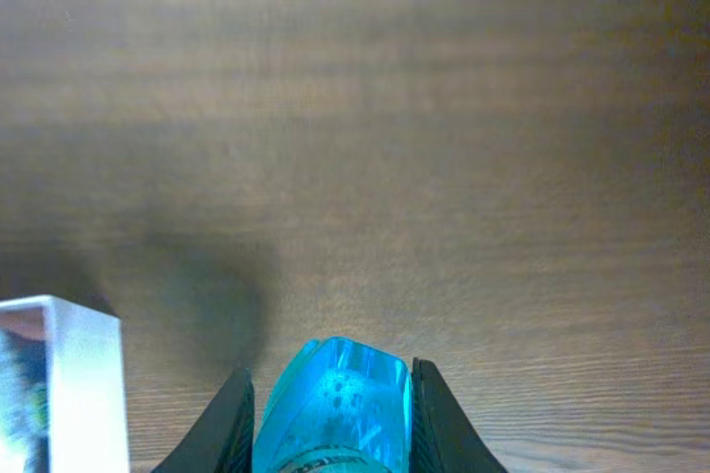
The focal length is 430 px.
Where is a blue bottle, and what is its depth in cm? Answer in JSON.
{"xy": [335, 425], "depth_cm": 7.3}
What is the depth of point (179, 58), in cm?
34.7
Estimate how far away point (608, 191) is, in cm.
34.4
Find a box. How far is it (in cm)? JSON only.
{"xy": [11, 379], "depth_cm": 17.6}
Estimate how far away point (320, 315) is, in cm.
29.5
